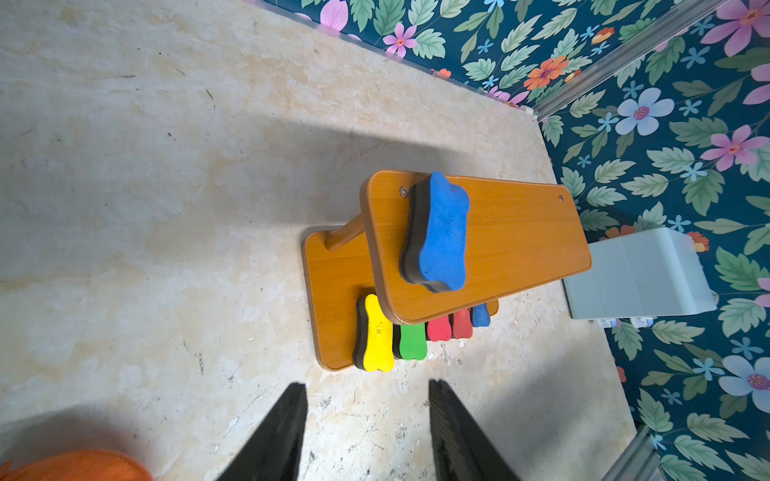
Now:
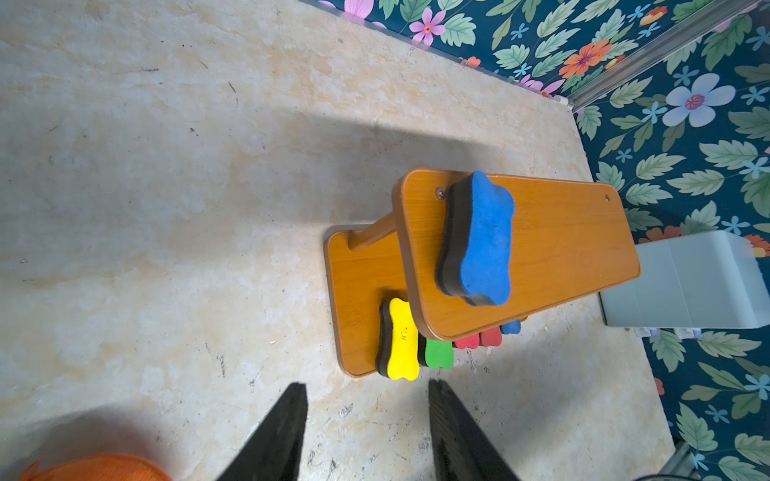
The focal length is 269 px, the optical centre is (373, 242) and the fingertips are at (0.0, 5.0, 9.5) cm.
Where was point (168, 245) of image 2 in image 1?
[145, 246]
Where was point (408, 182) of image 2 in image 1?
[374, 182]
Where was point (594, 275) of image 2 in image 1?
[548, 267]
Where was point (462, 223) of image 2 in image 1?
[422, 218]
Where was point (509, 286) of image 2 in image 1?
[464, 273]
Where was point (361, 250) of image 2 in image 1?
[337, 249]
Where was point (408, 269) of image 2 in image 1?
[374, 260]
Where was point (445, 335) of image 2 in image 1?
[409, 319]
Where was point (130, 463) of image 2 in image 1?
[107, 457]
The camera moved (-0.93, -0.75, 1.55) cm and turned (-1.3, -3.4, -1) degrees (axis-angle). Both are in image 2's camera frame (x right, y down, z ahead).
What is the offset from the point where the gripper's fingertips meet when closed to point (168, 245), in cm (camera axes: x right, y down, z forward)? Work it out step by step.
Same point in image 1: (145, 246)
Lens distortion: small
Corrected for the turn = (145, 246) rotated by (1.3, 3.4, 1) degrees = (171, 236)
Parallax in y = 236 − 245 = -9 px, too small to triangulate
Depth by eye ≈ 22.1 cm
Right of the camera = (x − centre x) × depth ÷ focal length = (168 − 373) × 22.1 ÷ 269 = -16.8 cm
Down from the camera = (y − centre y) × depth ÷ focal length = (245 − 242) × 22.1 ÷ 269 = 0.2 cm
From the fingertips = (right, down, depth) − fingertips = (-16.8, 0.2, 22.1) − (0.0, 5.0, 9.5) = (-16.8, -4.8, 12.6) cm
Between the fingers? no
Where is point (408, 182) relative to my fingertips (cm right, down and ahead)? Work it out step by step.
Same point in image 1: (374, 182)
Lens distortion: small
Corrected for the turn = (374, 182) rotated by (1.3, 3.4, 1) degrees = (391, 176)
Parallax in x = 391 − 408 = -17 px
Pixels from centre = 391 − 373 = 18 px
Depth = (focal length × move right − pixels from centre × move ahead) ÷ parallax = (269 × (-0.93) − 18 × 1.55) ÷ (-17) = (-250.17 − 27.9) ÷ (-17) = -278.07 ÷ (-17) = 16.4 cm
Right of the camera ≈ 2.2 cm
Down from the camera ≈ -3.4 cm
From the fingertips = (right, down, depth) − fingertips = (2.2, -3.4, 16.4) − (0.0, 5.0, 9.5) = (2.2, -8.4, 6.9) cm
Between the fingers? no
